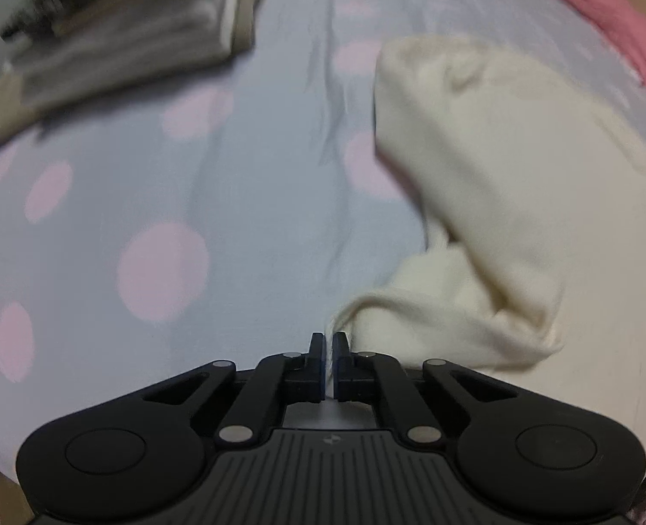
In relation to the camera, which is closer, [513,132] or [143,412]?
[143,412]

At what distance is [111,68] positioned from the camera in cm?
23.1

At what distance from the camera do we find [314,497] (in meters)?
0.044

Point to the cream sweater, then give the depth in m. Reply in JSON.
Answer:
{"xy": [523, 183], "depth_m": 0.223}

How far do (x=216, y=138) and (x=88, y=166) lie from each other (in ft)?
0.445

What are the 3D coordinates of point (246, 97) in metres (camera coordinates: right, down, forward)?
(-0.070, -0.150, 0.259)

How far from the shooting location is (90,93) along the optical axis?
265 mm

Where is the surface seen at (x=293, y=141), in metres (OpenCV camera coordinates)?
(-0.023, -0.094, 0.238)

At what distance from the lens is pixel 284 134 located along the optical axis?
241 mm

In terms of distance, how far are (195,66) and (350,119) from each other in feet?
0.614

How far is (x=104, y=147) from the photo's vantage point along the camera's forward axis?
243 mm

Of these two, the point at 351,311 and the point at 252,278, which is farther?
the point at 252,278

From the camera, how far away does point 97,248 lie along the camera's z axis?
205 millimetres

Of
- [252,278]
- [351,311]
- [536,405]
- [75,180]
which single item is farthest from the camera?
[75,180]

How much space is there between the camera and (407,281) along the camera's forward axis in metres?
0.187

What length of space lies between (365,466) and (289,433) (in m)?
0.018

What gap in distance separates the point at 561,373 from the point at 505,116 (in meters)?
0.239

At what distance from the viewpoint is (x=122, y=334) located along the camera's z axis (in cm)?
18.2
